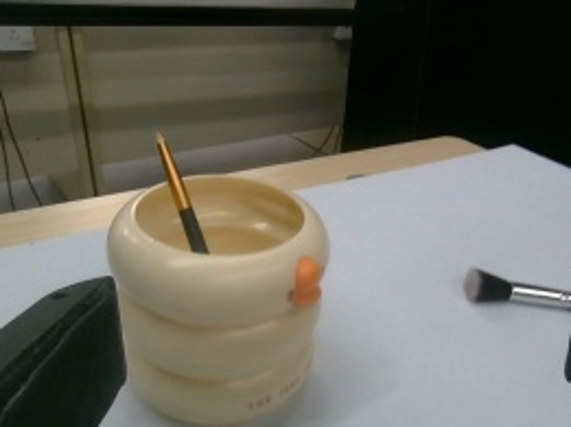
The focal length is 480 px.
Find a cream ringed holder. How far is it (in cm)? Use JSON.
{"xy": [217, 294], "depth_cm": 19.0}
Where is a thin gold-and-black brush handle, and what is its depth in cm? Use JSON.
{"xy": [182, 193], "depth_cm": 23.9}
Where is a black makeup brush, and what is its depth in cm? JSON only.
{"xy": [519, 292], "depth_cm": 34.6}
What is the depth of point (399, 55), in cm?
140.7
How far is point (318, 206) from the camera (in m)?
0.449
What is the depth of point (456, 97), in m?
1.384
